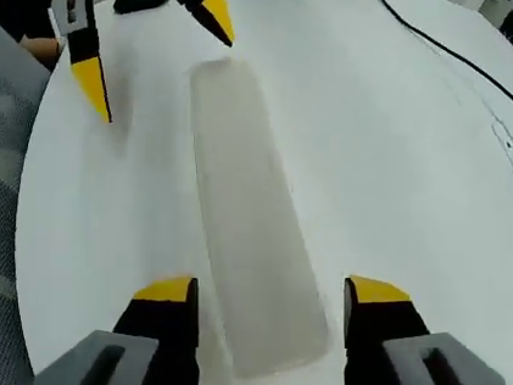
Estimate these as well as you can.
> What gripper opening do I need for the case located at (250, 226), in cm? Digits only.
6.6
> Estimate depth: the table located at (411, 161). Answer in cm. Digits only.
21.5
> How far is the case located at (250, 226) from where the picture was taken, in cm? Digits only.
17.8
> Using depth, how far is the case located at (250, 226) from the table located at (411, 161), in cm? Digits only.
15.9
